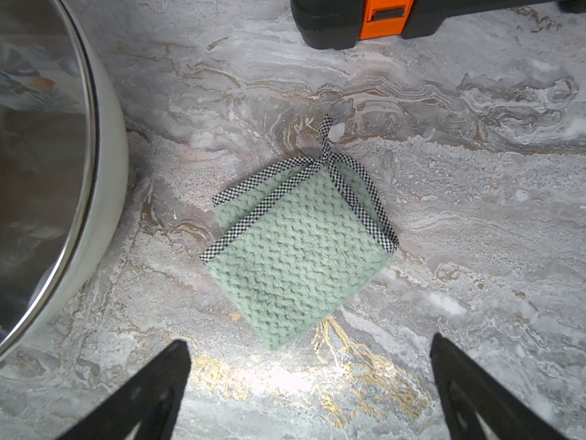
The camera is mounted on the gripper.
Q: Move the jaws to point at the pan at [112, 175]: how far each way (centimeters)? Roughly is fine. Just the number. Positive means left and up.
A: [15, 3]
Q: Looking at this frame, how far are the fingertips from the cloth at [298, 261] (centimeters)? Roughly is fine. Just the number.
A: 12
Q: How much further along its pointing direction must the tool tip go to reach the level of the pan (centimeters)? Roughly is fine. Just the number.
A: 11
